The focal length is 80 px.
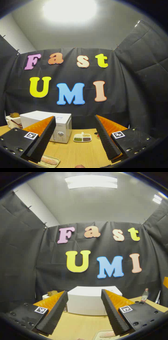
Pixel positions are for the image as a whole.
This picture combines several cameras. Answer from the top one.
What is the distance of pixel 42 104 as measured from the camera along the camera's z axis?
79.6 centimetres

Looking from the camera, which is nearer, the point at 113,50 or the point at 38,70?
the point at 38,70

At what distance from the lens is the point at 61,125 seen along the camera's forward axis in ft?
1.30

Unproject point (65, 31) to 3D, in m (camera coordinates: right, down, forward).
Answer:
(-0.452, -1.720, 1.623)

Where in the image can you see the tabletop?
(76,151)

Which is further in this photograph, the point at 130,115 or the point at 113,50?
the point at 113,50

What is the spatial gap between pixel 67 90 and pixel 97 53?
0.83m

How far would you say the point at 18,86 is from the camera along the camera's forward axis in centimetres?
79.1

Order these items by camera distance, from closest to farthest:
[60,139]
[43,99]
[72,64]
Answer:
[60,139] → [43,99] → [72,64]

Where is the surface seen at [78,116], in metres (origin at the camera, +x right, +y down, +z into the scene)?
(-0.058, 0.430, 0.804)

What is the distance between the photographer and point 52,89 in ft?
2.85

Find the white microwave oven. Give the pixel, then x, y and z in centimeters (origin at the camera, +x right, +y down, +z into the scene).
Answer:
(64, 127), at (-11.8, 31.6, 39.8)

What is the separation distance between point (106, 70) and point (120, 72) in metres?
0.21

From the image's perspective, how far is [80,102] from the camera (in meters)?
0.85

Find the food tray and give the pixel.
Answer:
(48, 160)

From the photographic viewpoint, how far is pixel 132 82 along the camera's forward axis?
0.72 meters

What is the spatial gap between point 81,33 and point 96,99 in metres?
2.08

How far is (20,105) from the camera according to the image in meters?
0.72

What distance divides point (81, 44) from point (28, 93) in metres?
2.24

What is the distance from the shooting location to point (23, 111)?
71.5cm
